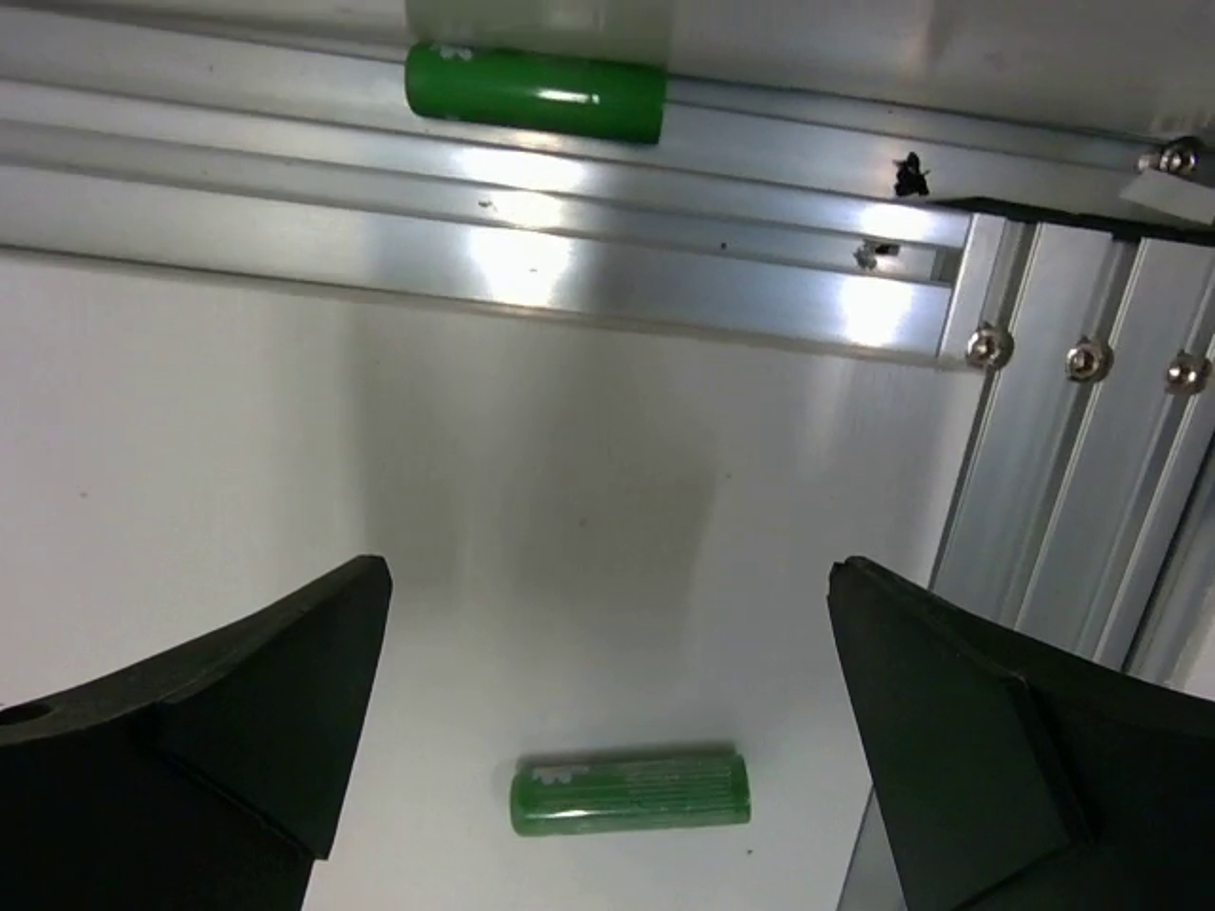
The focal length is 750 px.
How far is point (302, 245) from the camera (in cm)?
19.0
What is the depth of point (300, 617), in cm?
10.9
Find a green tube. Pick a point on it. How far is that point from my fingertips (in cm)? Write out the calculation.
Where the fingertips would meet: at (607, 573), depth ≈ 14.9 cm
Green tube: at (629, 794), depth ≈ 21.5 cm
Forward = object depth - fingertip depth = 21.5 - 14.9 = 6.6 cm
Right of the fingertips ≈ 0.5 cm
Down from the fingertips ≈ 7.4 cm
Distance = √(forward² + right² + down²) = √(6.6² + 0.5² + 7.4²) = 9.9 cm
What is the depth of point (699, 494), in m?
0.195
